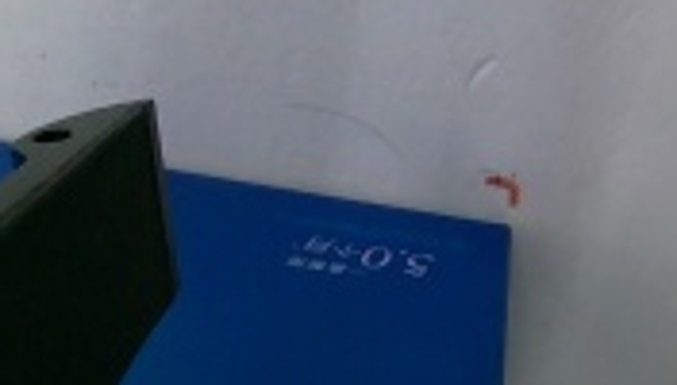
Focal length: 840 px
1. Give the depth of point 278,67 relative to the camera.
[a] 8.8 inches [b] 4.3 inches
a
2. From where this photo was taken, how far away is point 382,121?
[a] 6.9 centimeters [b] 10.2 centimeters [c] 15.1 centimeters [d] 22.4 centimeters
d
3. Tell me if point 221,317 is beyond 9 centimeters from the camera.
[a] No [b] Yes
b
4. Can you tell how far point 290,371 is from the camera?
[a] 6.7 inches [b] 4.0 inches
a
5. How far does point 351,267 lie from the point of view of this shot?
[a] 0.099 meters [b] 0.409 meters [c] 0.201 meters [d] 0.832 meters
c
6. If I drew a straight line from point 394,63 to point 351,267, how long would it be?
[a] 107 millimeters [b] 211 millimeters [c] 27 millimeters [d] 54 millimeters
d
